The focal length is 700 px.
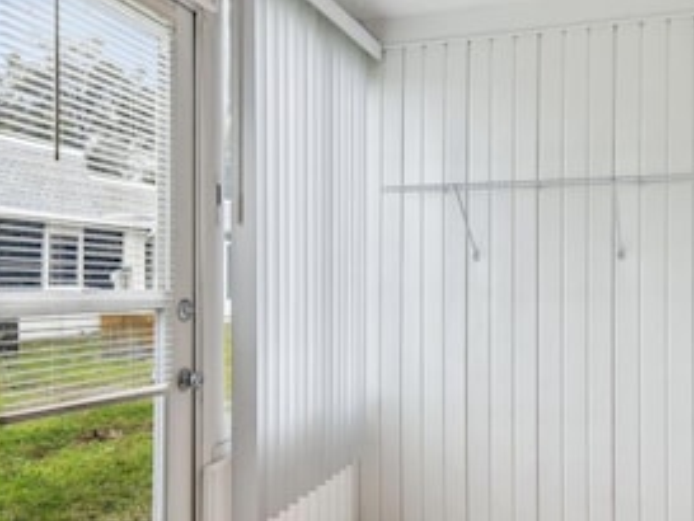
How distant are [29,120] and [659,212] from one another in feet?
7.80

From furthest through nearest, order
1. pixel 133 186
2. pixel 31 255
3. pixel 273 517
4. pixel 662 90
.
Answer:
pixel 662 90 → pixel 273 517 → pixel 133 186 → pixel 31 255

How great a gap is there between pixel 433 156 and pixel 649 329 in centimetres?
121

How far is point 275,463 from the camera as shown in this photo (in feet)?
7.78

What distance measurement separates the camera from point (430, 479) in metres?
3.18

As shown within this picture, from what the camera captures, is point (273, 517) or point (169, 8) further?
point (273, 517)

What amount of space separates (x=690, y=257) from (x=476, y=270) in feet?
2.93

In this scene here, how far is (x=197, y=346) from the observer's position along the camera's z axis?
2.13 m

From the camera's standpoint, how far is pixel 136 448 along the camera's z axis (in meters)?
1.91

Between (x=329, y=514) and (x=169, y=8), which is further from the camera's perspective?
(x=329, y=514)

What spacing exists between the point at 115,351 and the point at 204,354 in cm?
37

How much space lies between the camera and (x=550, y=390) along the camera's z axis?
118 inches

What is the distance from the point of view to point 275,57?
243 cm

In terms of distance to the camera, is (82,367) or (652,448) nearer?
(82,367)

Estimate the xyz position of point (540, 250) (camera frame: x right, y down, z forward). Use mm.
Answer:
(859, -45, 3012)

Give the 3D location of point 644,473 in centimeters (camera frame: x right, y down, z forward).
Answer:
(125, 89, 284)

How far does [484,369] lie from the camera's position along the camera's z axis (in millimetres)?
3098

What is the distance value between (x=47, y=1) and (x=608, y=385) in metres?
2.47

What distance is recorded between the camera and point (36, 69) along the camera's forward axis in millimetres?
1598

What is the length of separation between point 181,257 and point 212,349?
0.31m

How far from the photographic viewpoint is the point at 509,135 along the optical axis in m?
3.06

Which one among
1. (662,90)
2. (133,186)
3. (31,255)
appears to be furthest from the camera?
(662,90)

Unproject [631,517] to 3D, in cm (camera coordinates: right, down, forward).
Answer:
(120, 108, 286)
